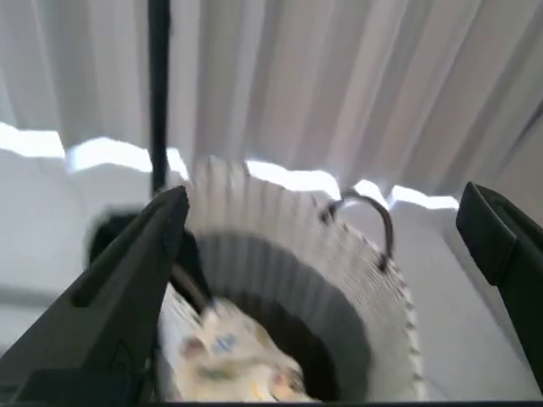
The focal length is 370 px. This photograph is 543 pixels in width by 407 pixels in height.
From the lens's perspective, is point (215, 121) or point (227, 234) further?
point (215, 121)

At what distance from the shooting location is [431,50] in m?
1.14

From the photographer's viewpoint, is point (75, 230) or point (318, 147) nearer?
point (75, 230)

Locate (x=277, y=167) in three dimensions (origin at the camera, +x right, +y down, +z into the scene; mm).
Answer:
(26, -137, 1414)

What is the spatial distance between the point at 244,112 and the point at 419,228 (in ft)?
2.52

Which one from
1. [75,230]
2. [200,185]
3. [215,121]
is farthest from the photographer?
[215,121]

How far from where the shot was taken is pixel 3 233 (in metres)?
0.99

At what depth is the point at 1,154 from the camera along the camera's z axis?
122.0 centimetres

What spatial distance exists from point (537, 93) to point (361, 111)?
2.118 feet

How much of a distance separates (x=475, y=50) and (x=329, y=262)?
3.172 feet

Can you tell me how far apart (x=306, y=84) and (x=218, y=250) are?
693 millimetres

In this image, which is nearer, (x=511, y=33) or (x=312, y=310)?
(x=312, y=310)

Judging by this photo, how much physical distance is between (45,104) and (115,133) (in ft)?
0.75

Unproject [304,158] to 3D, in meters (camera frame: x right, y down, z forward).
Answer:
(0.130, -0.171, 1.400)

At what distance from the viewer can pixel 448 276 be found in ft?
3.84

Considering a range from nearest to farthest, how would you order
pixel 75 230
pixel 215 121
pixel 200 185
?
pixel 200 185
pixel 75 230
pixel 215 121

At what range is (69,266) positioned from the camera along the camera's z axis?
0.95m

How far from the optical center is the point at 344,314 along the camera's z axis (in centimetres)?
65.4

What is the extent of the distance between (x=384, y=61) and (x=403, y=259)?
2.129ft

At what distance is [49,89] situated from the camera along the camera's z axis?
1.23 metres

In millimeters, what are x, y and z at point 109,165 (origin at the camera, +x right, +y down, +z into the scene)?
(-552, -130, 1286)

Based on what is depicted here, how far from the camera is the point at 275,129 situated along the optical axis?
4.291 feet

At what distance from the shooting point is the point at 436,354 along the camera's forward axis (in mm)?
931
